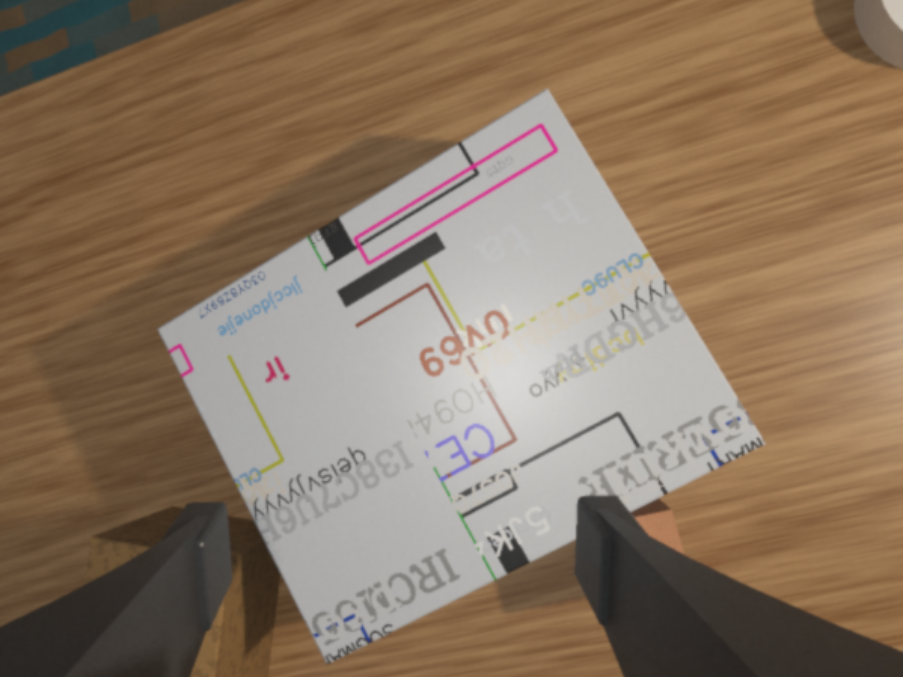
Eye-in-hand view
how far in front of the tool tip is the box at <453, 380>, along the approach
~8.5 centimetres
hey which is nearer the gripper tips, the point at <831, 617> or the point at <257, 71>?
the point at <831, 617>
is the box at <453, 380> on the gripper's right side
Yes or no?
yes
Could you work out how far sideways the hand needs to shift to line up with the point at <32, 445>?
left by 18.1 centimetres
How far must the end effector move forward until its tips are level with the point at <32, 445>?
~17.5 centimetres
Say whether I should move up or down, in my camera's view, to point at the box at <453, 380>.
up
